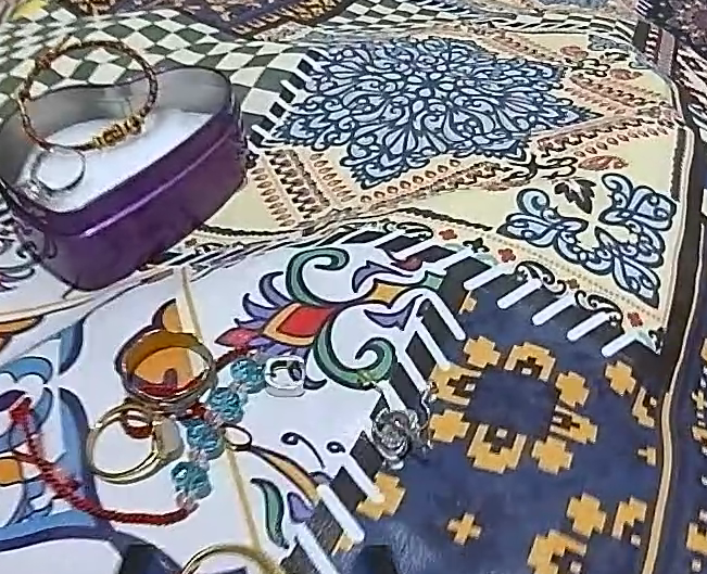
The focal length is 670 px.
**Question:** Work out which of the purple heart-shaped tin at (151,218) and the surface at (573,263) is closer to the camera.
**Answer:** the surface at (573,263)

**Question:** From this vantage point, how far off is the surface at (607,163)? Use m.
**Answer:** 0.218m

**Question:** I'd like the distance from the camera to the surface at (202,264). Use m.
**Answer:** 0.208m

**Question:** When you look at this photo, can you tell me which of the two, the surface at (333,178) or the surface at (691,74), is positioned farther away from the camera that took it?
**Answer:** the surface at (691,74)

